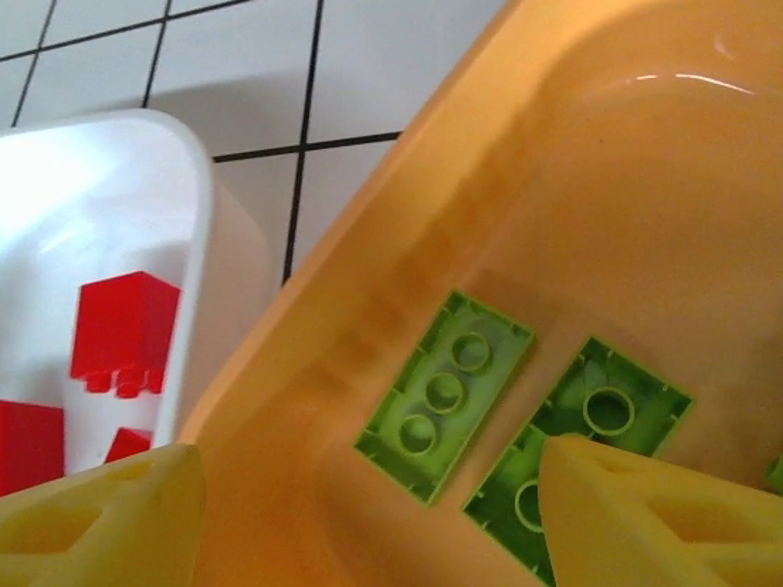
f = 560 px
how far r the fingers from the orange tub near (640, 203)
(in centimetres) A rough figure will do. Just the number.
15
